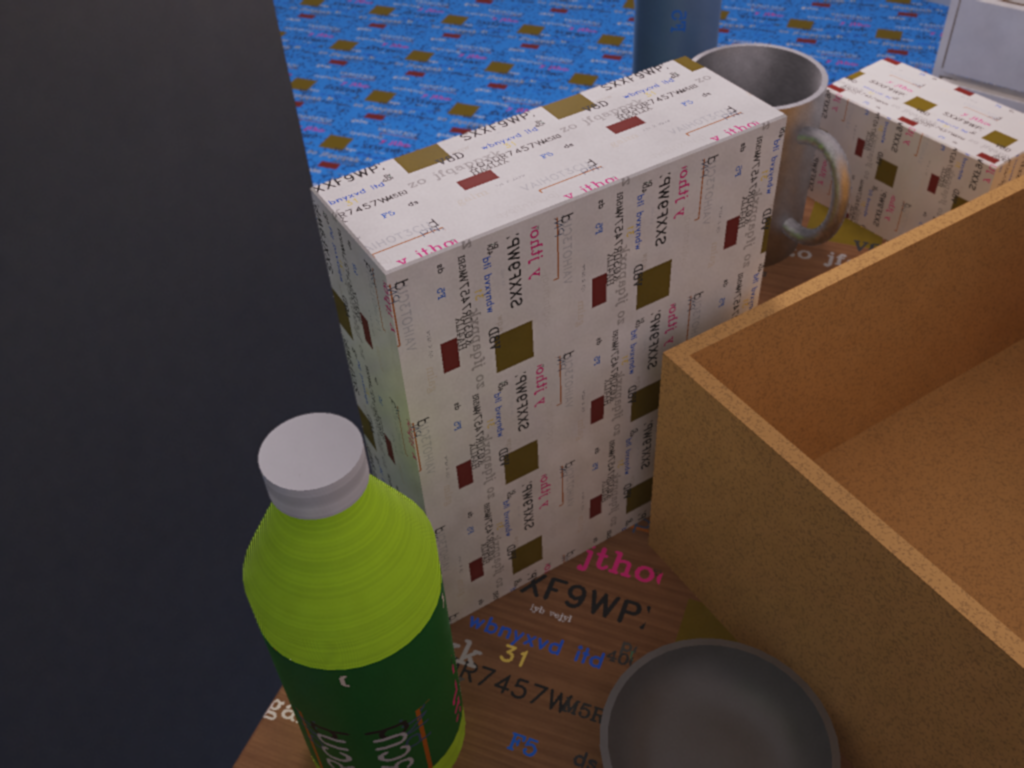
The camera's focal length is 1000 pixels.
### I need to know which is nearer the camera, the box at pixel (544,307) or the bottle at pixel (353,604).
the bottle

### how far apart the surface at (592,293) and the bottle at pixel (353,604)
138 millimetres

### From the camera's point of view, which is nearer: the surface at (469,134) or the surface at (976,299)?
the surface at (469,134)

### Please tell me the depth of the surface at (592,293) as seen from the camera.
359 millimetres

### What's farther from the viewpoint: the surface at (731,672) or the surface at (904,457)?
the surface at (904,457)

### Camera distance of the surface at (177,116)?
726 millimetres

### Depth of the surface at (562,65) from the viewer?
2549 millimetres

